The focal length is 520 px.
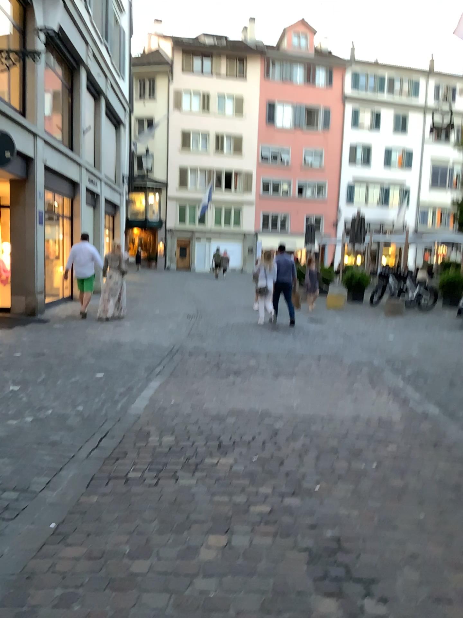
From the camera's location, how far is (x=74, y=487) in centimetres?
309

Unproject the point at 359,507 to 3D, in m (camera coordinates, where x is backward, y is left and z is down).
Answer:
(-2.84, -0.71, 1.13)

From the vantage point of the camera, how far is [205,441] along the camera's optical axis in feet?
12.6

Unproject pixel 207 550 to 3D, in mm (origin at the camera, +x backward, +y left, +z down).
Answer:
(-2400, 108, 1155)

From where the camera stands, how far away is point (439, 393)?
4.69 metres

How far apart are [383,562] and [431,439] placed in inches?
65.6

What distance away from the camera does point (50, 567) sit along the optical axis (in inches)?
89.4

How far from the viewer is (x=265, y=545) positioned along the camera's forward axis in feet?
8.04

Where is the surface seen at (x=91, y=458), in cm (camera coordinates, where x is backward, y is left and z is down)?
(-352, 95, 107)

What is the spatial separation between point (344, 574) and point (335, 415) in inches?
84.1

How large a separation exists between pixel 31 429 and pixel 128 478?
1236 mm

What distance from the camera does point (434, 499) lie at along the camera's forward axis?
3.04 metres

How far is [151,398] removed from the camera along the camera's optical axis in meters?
4.99

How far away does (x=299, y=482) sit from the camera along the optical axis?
3.11 meters

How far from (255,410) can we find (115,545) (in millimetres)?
2242

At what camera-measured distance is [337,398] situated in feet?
15.7
